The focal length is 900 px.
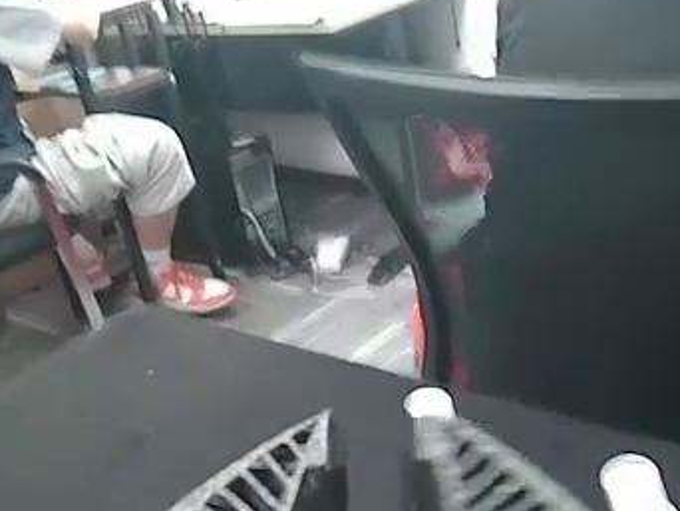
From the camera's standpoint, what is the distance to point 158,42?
2085 mm

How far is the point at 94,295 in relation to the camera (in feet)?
6.922

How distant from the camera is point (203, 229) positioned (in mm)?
2238

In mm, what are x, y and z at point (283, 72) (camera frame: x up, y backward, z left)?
(435, -2178, 133)

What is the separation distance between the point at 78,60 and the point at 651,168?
156.9 centimetres

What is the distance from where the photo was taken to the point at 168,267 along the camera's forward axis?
81.94 inches

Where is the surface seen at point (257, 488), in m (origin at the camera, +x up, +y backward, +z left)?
(-0.029, -0.111, 0.010)

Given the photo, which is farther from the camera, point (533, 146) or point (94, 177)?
point (94, 177)

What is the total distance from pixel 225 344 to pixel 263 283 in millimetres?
1577

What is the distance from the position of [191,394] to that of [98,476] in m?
0.087

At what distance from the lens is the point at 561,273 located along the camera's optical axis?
2.155ft

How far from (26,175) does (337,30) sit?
0.683 m

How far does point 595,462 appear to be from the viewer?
0.493m

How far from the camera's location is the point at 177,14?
2120 mm

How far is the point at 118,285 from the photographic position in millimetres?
2126

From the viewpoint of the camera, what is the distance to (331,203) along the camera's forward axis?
2.639 metres

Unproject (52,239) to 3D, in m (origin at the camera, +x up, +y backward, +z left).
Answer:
(0.031, -1.883, 0.577)

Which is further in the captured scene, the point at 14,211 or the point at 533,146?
the point at 14,211

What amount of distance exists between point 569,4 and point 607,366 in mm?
291

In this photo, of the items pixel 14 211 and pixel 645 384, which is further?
pixel 14 211

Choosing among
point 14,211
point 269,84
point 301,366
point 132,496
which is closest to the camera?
point 132,496

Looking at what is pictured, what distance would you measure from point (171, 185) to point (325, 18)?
0.473m

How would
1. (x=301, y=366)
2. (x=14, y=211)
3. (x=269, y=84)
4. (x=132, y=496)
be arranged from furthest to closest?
(x=269, y=84) > (x=14, y=211) > (x=301, y=366) > (x=132, y=496)
